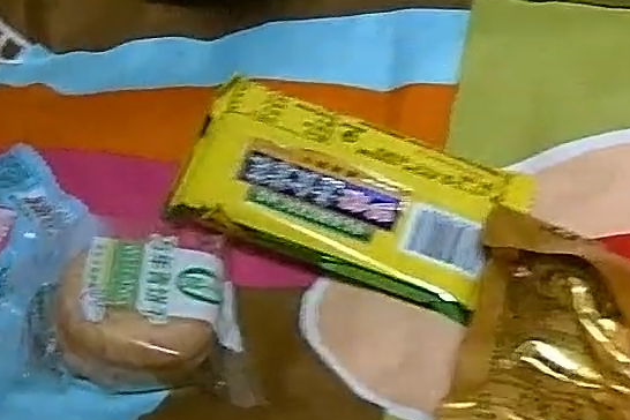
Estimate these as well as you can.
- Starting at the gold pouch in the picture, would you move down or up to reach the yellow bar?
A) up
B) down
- A
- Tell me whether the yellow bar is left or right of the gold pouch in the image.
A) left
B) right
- A
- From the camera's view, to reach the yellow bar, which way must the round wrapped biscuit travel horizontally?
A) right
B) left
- A
